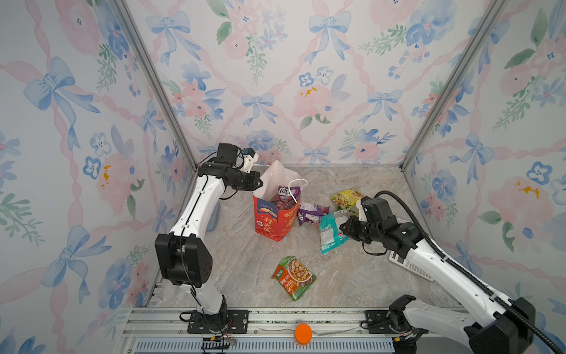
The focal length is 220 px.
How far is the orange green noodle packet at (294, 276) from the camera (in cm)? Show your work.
Edge pixels: (283, 286), (304, 265)
Actual span ~ 11.6 cm
Apparent span = sqrt((304 - 283)**2 + (286 - 265)**2) = 30 px
Depth = focal length * actual span / apparent span = 220 * 11.6 / 30 = 85.1 cm
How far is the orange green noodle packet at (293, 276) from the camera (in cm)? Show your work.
Edge pixels: (279, 262), (307, 290)
Actual span ~ 14.6 cm
Apparent span = sqrt((307 - 279)**2 + (290 - 262)**2) = 40 px
Depth = focal length * actual span / apparent span = 220 * 14.6 / 40 = 80.3 cm
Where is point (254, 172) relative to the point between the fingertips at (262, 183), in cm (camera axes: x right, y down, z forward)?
-1.3, -3.6, -10.5
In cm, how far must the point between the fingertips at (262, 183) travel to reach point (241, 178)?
14.1
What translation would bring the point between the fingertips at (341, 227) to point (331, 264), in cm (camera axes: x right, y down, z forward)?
-1.7, 16.6, 9.0
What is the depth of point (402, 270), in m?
0.87
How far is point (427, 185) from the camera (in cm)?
108.3
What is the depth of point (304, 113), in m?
1.03
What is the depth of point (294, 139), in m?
1.14
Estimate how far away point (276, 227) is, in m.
0.88
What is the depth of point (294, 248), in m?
0.93
